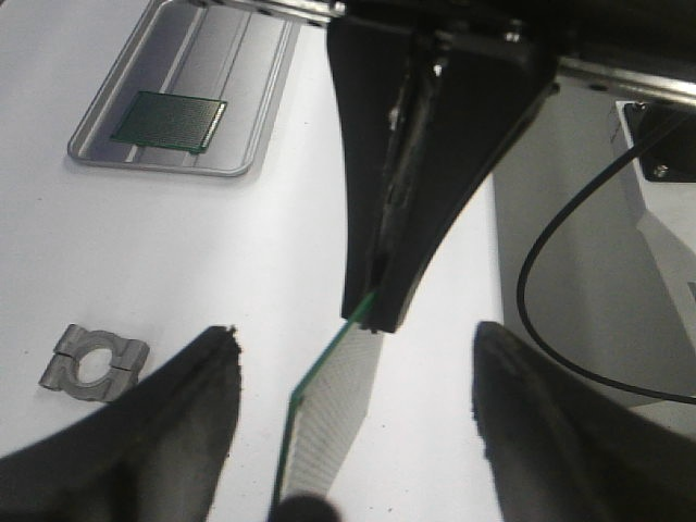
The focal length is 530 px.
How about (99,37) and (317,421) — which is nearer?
(317,421)

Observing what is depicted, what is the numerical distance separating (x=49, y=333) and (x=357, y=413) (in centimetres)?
25.8

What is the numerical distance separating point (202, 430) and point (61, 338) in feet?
0.884

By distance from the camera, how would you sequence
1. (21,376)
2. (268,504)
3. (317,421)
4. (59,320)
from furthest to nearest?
(59,320)
(21,376)
(268,504)
(317,421)

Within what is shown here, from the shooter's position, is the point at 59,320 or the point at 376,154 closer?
the point at 376,154

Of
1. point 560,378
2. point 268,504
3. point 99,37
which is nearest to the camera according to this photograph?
point 560,378

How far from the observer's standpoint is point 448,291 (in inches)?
13.68

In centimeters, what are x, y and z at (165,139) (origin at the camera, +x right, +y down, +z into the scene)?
(-14.7, -7.8, 43.1)

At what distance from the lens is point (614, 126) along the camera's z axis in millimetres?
438

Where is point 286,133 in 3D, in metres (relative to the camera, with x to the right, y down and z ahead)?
(-0.051, -0.085, 0.436)

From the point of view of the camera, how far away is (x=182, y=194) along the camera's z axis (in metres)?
0.401

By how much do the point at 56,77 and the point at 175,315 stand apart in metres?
0.282

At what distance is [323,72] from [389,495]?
348mm

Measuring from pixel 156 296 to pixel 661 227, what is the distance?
349mm

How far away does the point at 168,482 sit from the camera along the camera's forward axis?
86mm

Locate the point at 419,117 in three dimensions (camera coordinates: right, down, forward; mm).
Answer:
(16, -27, 121)

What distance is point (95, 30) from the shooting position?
1.713 ft

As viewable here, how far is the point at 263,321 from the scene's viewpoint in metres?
0.339

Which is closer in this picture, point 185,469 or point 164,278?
point 185,469

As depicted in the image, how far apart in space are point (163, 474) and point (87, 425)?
0.55 inches

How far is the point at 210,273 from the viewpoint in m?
0.361

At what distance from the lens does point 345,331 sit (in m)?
0.114

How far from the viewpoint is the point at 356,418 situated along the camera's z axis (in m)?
0.163
